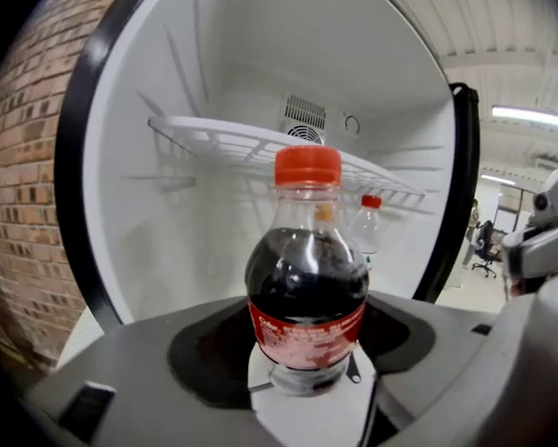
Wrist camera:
> Compute the depth of the spot at (358, 285) in camera coordinates. Report lengths in inches. Use a full sentence.
Looking through the camera, the spot at (358, 285) is about 2.6 in away.
> Verify: the cola bottle near (307, 299) has smaller depth from the camera than the spot at (205, 268). Yes or no?
Yes
> Guess how far the spot at (229, 310) is from the lens. Report lengths in inches. Use a full sentence.
The distance between the camera and the spot at (229, 310) comes out to 3.1 in.
> What distance separates the spot at (252, 288) from the camera? Report lengths in inches. Use a full sentence.
From the viewpoint of this photo, the spot at (252, 288) is 3.0 in away.
> Is the spot at (353, 298) at less than 5 in from the camera? Yes or no?
Yes
